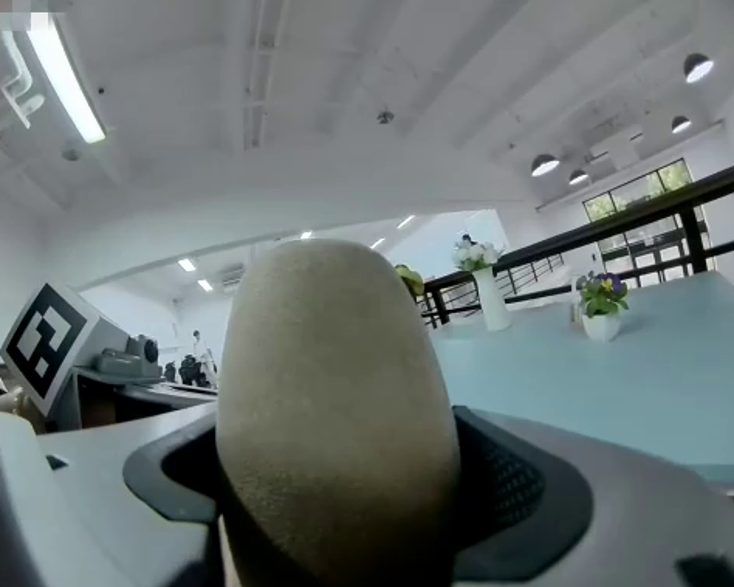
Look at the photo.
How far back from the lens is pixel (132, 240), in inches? Looks like 75 inches.
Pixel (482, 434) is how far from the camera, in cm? It's roughly 7 centimetres from the lens.
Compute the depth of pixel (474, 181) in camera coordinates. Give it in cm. Roughly 420 centimetres from the viewpoint.
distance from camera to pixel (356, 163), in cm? Approximately 323 centimetres.
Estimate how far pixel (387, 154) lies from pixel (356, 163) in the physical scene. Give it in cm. Roughly 62 centimetres.
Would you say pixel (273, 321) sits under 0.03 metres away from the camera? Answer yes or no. No
